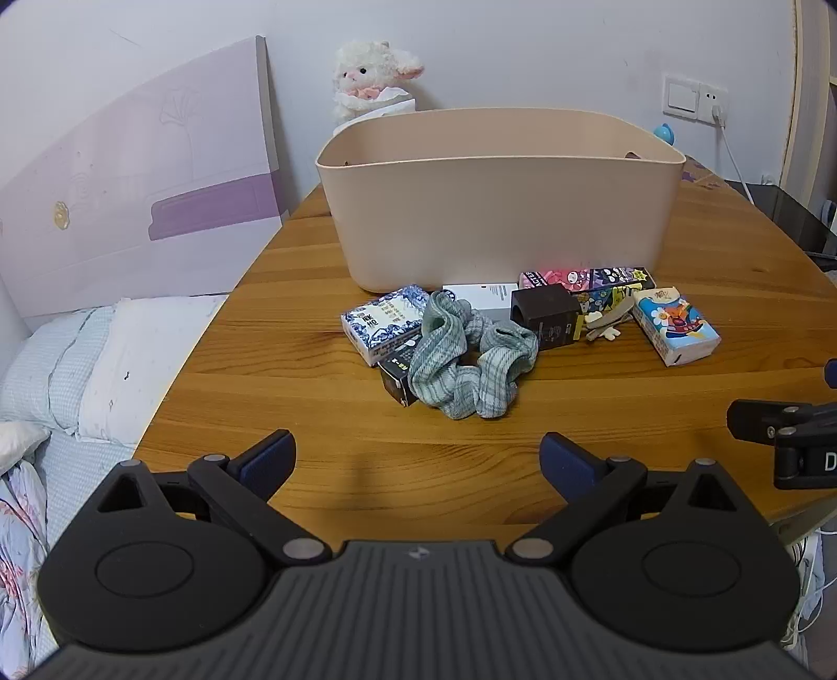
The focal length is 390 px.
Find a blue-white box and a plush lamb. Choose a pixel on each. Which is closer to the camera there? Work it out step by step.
Blue-white box: at (376, 327), depth ≈ 26.3 cm
Plush lamb: at (367, 69), depth ≈ 52.4 cm
Compare the depths: 26.3 < 52.4
Closer to the camera: blue-white box
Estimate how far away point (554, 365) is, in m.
0.25
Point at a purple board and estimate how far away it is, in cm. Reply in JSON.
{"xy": [163, 192], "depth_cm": 69.5}
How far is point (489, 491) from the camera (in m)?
0.19
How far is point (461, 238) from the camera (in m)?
0.27
